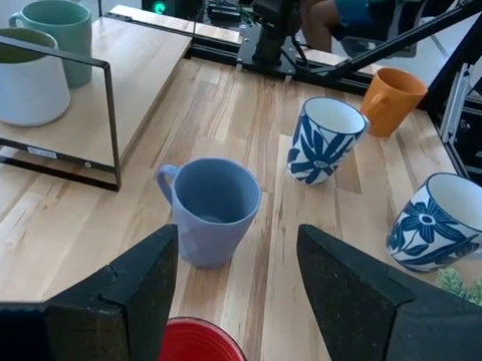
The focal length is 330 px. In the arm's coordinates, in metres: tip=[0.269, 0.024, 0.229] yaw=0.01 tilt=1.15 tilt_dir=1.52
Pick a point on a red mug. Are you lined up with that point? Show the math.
Red mug: pixel (202, 344)
Where the gripper would land, going straight down: below the image
Error right in the image ≈ 0.003 m
Error up in the image ≈ 0.024 m
Image right, in the arm's axes = (cos(yaw), sin(yaw)) = (cos(0.01), sin(0.01)) = (1.000, 0.010)
Image up, in the arm's axes = (-sin(yaw), cos(yaw)) = (-0.010, 1.000)
Move = error right × image right + error up × image up = 0.003 × (1.000, 0.010) + 0.024 × (-0.010, 1.000) = (0.003, 0.024) m
New position = tip + move = (0.269, 0.024) + (0.003, 0.024) = (0.272, 0.048) m
Distance to move = √(0.003² + 0.024²) = 0.024 m
Lined up (within 0.02 m)? 0.024 ≥ 0.02, so no
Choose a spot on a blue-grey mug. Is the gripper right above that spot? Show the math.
Blue-grey mug: pixel (211, 210)
Where the gripper would land, going straight down: below the image
Error right in the image ≈ 0.014 m
Error up in the image ≈ 0.196 m
Image right, in the arm's axes = (cos(yaw), sin(yaw)) = (cos(0.01), sin(0.01)) = (1.000, 0.010)
Image up, in the arm's axes = (-sin(yaw), cos(yaw)) = (-0.010, 1.000)
Move = error right × image right + error up × image up = 0.014 × (1.000, 0.010) + 0.196 × (-0.010, 1.000) = (0.012, 0.196) m
New position = tip + move = (0.269, 0.024) + (0.012, 0.196) = (0.281, 0.220) m
Distance to move = √(0.012² + 0.196²) = 0.196 m
Lined up (within 0.02 m)? 0.196 ≥ 0.02, so no
